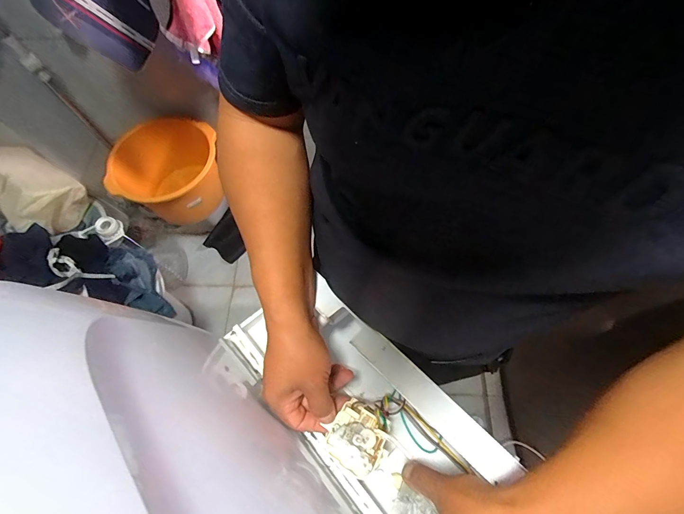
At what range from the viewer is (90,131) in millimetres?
1025

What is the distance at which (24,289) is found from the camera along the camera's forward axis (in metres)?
0.218

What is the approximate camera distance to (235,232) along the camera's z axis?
4.626 ft

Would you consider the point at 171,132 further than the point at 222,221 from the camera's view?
No

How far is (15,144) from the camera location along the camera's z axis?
84.7 centimetres

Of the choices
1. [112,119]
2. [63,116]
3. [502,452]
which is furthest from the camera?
[112,119]

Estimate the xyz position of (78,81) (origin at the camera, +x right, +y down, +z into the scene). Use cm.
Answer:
(-71.1, -47.3, 92.0)

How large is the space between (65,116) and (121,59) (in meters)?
0.433

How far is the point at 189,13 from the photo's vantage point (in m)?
0.620

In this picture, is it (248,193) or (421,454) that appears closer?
(248,193)

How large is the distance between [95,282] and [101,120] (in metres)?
0.579

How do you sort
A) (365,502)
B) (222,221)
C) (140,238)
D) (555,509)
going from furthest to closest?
(222,221) > (140,238) > (365,502) > (555,509)

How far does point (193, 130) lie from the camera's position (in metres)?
1.205

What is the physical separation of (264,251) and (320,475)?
0.267 m

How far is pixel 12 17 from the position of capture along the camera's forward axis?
2.465 ft

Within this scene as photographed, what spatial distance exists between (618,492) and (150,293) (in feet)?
2.974

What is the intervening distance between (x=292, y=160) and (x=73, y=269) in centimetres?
64.3

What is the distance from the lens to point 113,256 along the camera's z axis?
2.824ft

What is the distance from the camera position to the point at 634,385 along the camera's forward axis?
0.789 feet

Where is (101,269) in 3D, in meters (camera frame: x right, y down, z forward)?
(-0.562, 0.028, 0.796)

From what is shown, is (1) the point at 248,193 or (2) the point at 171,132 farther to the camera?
(2) the point at 171,132

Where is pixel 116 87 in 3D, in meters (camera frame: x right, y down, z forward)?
(-0.668, -0.500, 1.009)
